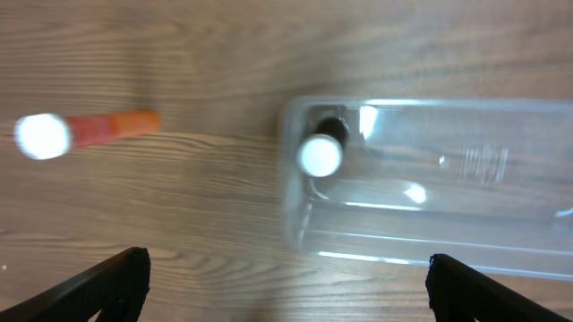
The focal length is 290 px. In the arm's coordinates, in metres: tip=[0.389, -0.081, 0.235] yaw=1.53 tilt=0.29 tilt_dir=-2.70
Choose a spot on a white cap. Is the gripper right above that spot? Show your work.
White cap: at (319, 156)
Spot straight below the gripper: (309, 173)
Error right in the image ~ 0.006 m
Error up in the image ~ 0.013 m
Image right, in the arm's axes = (cos(yaw), sin(yaw)) = (cos(1.53), sin(1.53)) = (0.041, 0.999)
Image up, in the arm's axes = (-sin(yaw), cos(yaw)) = (-0.999, 0.041)
Move = error right * image right + error up * image up = 0.006 * (0.041, 0.999) + 0.013 * (-0.999, 0.041) = (-0.013, 0.007) m
Goal = tip + move = (0.389, -0.081) + (-0.013, 0.007) = (0.376, -0.074) m
Length of the move = sqrt((-0.013)**2 + 0.007**2) = 0.015 m
Lined up (within 0.02 m)? 0.015 < 0.02, so yes
